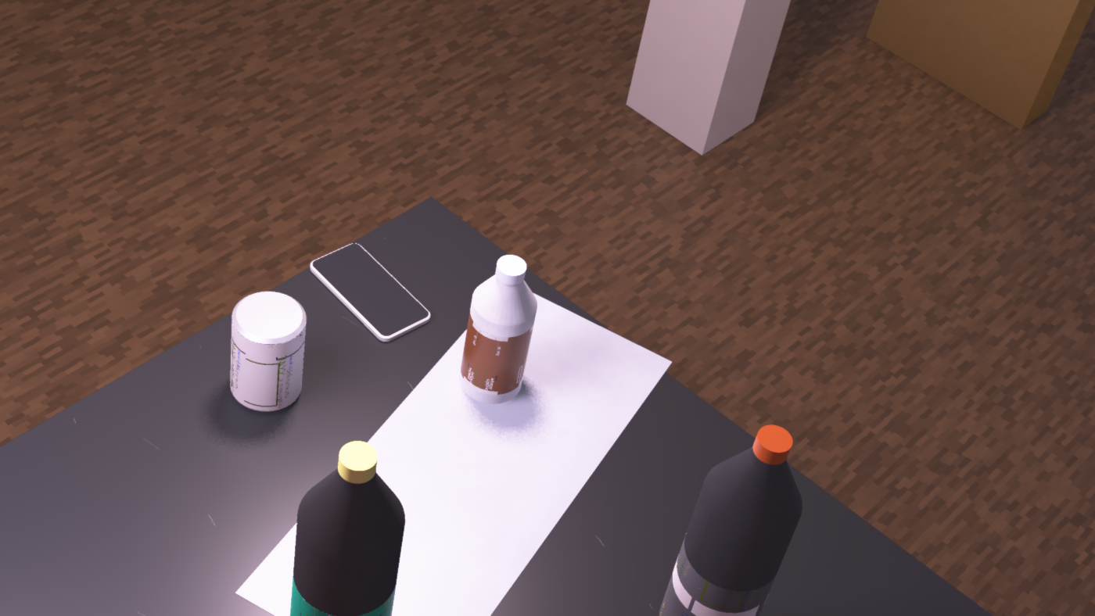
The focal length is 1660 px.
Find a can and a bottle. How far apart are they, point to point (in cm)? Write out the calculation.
Can: pixel (267, 351), depth ≈ 165.3 cm
Bottle: pixel (348, 541), depth ≈ 131.6 cm
Gap in the image plane ≈ 18.6 cm
Depth gap = 165.3 - 131.6 = 33.7 cm
Straight-line distance = sqrt(gap in the image plane^2 + depth gap^2) = sqrt(18.6^2 + 33.7^2) = 38.5 cm
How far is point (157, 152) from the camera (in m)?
2.903
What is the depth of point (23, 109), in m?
2.930
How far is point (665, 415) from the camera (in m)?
1.803
